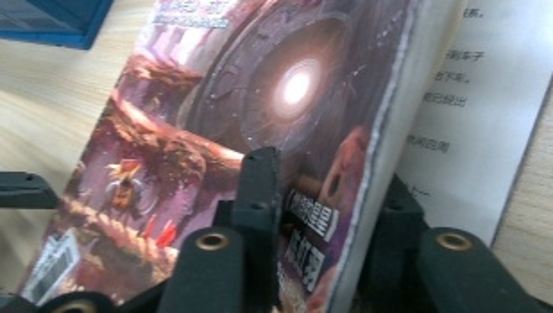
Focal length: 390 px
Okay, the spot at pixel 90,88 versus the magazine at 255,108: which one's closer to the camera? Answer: magazine at 255,108
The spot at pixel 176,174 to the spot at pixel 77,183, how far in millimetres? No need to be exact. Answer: 76
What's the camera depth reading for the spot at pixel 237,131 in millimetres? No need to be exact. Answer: 129
